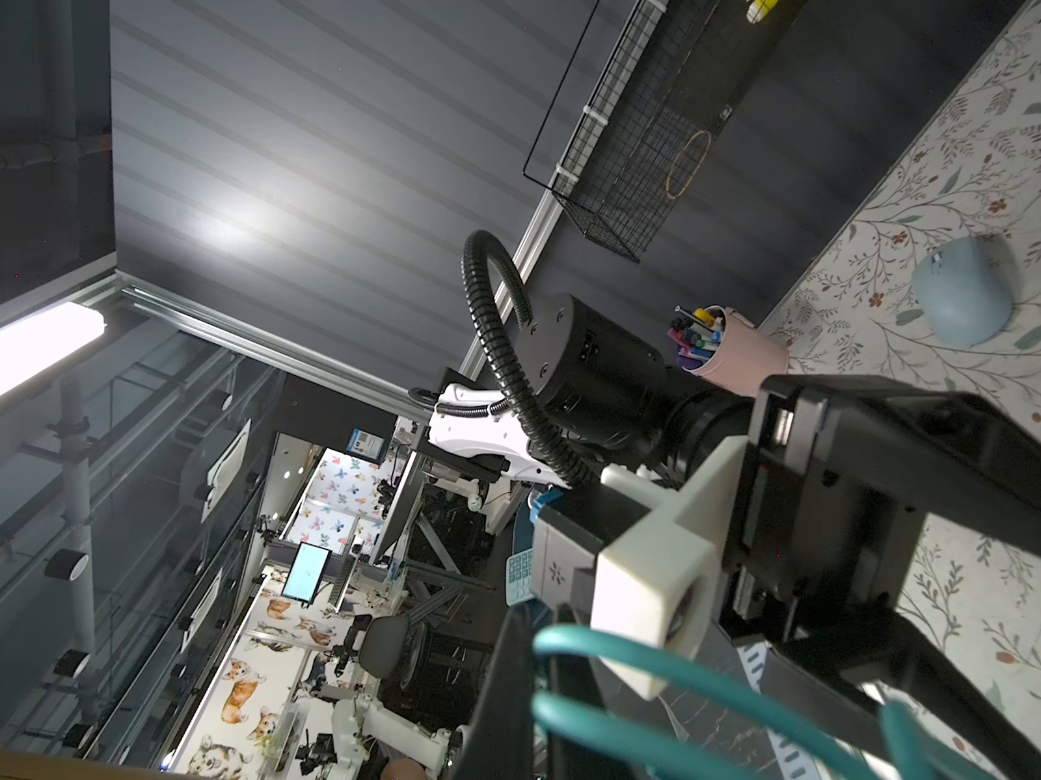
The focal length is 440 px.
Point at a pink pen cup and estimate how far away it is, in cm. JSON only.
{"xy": [751, 355], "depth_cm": 59.5}
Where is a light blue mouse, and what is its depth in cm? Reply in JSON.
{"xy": [963, 294], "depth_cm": 40.9}
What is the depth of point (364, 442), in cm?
94.1
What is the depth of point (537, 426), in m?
0.15
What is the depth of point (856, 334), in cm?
53.3
